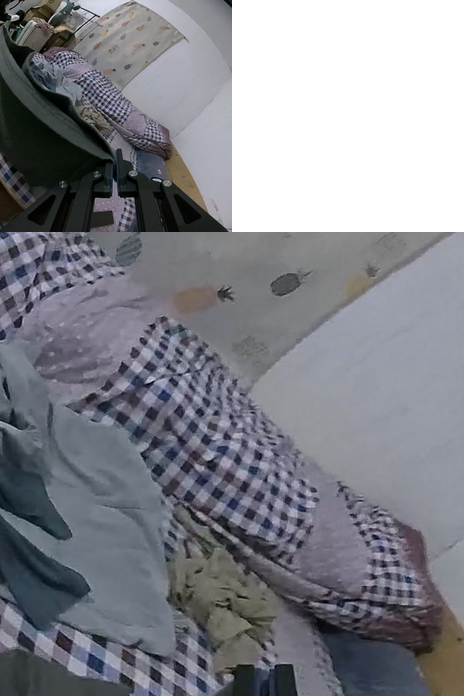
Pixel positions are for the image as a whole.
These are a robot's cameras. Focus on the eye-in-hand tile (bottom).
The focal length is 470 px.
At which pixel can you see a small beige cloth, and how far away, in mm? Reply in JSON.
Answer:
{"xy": [226, 601], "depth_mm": 826}

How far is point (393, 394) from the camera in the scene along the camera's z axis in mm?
1578

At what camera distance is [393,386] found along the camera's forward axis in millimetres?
1569

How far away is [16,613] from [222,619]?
0.397 metres

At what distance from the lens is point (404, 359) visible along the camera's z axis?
5.032 ft

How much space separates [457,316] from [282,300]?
0.619 m

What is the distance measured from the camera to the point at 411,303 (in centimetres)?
146.1

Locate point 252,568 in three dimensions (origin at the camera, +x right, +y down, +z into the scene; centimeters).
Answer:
(5.2, 26.3, 118.2)

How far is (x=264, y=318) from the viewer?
4.804 feet

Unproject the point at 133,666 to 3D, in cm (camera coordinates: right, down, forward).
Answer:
(-13.8, 26.8, 58.8)

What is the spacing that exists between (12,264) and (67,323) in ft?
0.599

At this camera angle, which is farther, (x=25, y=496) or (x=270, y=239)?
(x=270, y=239)

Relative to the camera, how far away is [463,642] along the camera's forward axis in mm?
1400

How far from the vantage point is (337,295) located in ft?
4.751

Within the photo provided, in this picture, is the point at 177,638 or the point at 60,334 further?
the point at 60,334

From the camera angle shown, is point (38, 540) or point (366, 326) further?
point (366, 326)

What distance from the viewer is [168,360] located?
41.84 inches

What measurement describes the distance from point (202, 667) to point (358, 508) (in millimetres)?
914
